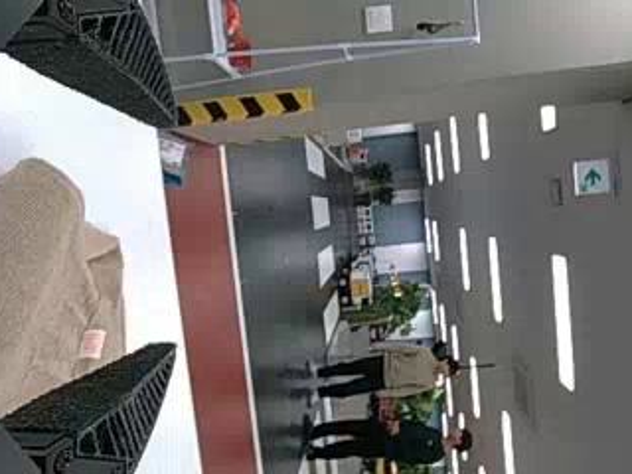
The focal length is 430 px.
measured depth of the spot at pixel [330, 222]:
8.86 m
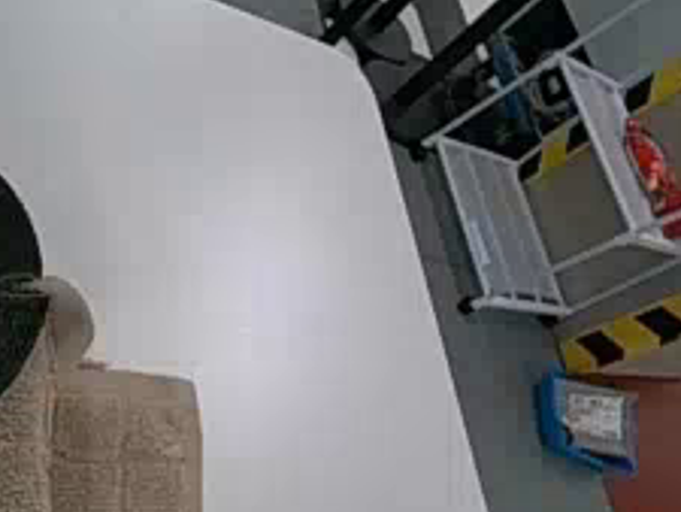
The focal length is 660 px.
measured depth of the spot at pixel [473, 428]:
1.66 m
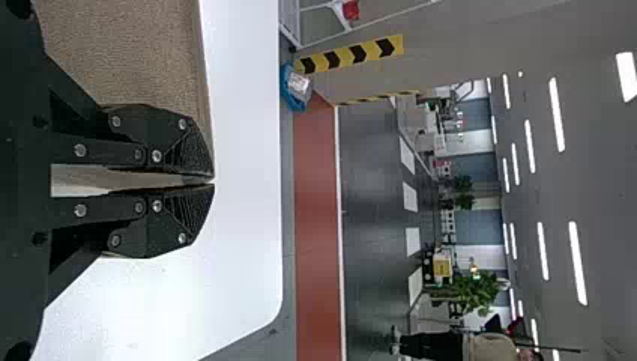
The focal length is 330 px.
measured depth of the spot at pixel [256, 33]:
0.49 m
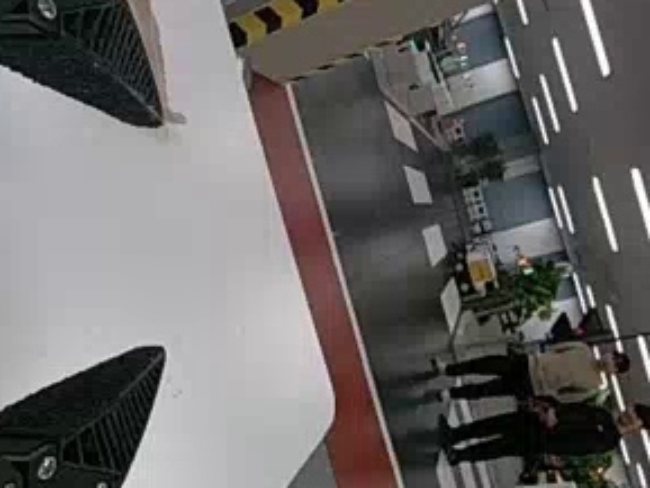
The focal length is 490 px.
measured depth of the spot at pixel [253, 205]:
0.56 m
